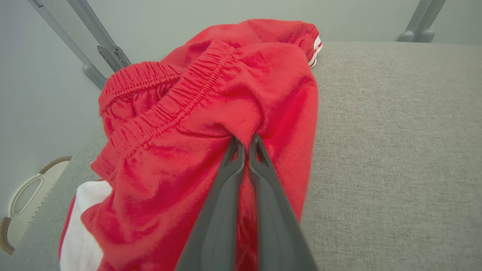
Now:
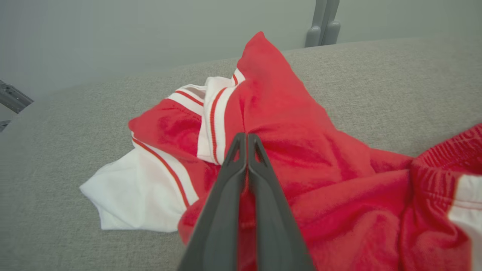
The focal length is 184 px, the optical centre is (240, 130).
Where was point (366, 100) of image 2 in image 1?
out of view
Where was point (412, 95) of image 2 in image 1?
out of view
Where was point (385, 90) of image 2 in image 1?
out of view
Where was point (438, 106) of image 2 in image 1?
out of view
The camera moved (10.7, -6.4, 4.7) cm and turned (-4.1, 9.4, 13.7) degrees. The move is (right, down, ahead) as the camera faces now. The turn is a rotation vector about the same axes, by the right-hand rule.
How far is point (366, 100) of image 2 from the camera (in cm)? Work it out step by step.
Match in image 1: out of view, so can't triangulate
Estimated depth ~ 18.0 cm
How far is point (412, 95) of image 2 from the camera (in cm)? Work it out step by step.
Match in image 1: out of view, so can't triangulate
Estimated depth ~ 19.1 cm
